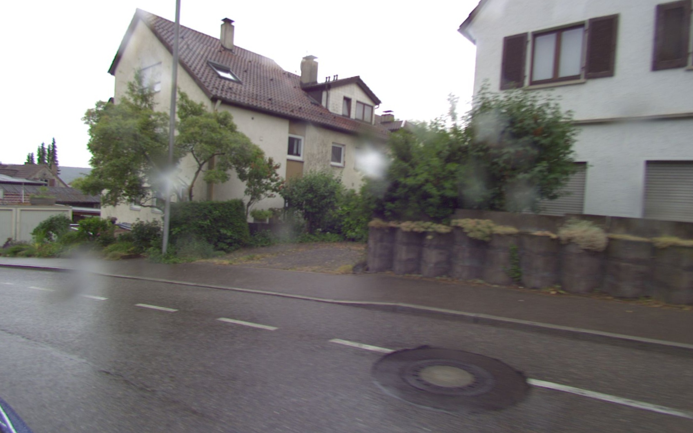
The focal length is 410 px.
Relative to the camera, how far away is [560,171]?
7.29 m

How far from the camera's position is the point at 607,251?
6182 millimetres

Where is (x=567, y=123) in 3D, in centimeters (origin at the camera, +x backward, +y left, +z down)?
(-722, -379, -156)

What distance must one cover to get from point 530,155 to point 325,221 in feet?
33.1

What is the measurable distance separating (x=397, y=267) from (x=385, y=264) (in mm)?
232

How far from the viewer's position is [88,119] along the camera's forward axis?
1117 centimetres

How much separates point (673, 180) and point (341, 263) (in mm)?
7194

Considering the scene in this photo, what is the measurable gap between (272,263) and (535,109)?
6766mm

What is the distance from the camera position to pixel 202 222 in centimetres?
1159

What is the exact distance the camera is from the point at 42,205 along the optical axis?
83.9ft

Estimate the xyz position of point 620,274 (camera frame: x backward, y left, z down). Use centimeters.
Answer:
(-598, -386, 79)

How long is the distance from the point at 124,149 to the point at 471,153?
856 cm

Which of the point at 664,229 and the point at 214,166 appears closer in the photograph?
the point at 664,229

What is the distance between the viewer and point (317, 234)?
1542 cm

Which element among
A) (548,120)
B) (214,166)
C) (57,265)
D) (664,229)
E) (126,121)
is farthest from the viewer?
(214,166)

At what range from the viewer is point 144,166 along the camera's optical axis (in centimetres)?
1177

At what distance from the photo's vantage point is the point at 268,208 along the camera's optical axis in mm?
14835

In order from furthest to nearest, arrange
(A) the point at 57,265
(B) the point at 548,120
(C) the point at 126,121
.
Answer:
(A) the point at 57,265 → (C) the point at 126,121 → (B) the point at 548,120

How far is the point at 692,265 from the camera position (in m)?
5.51

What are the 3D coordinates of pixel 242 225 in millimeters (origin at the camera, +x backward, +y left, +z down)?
(-12915, 3351, 282)

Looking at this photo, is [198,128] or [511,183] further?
[198,128]

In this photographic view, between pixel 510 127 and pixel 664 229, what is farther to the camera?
pixel 510 127

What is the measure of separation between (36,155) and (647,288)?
273 ft
